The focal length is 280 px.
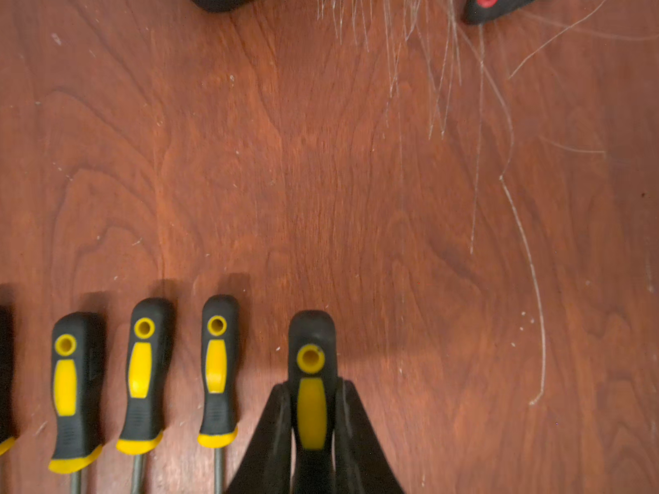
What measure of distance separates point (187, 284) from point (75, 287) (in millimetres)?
51

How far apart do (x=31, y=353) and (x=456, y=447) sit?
0.210 meters

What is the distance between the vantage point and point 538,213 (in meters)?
0.160

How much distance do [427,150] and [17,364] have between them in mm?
223

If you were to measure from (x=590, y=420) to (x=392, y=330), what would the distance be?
118mm

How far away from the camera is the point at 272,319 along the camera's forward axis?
13.7 cm

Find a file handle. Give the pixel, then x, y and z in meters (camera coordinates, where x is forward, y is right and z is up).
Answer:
[309,338], at (0.080, -0.006, -0.025)

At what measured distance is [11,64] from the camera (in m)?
0.128

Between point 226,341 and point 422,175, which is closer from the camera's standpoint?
point 226,341

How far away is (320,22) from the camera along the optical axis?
0.150m

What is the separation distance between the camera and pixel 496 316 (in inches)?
6.01

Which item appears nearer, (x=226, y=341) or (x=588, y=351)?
(x=226, y=341)

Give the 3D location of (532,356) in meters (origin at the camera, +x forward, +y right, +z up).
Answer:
(0.154, 0.108, -0.054)

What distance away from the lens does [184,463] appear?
12.9 centimetres

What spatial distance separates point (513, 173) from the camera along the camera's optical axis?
159 millimetres

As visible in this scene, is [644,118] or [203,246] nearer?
[203,246]

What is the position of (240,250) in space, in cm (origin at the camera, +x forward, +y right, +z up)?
(13.7, -4.5, -0.1)

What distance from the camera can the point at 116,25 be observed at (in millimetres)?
136
